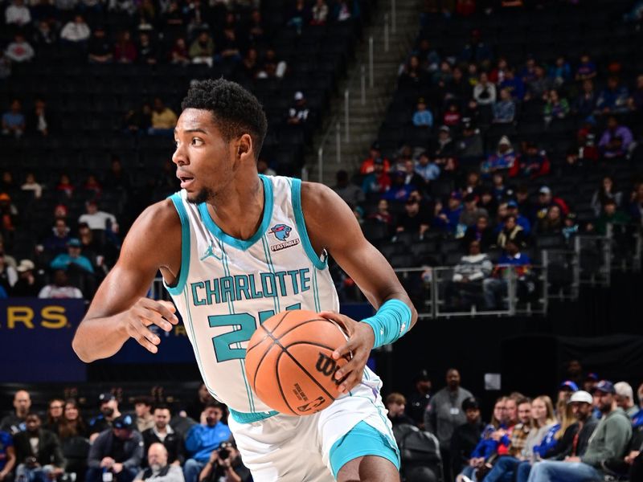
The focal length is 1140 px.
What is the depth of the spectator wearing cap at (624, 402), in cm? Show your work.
Endpoints: (620, 381), (631, 419)
Real size: about 42.2 cm
Size in the image = sqrt((631 - 620)^2 + (419 - 381)^2) = 40 px
Distance = focal length * real size / size in the image = 1140 * 42.2 / 40 = 1202.7 cm
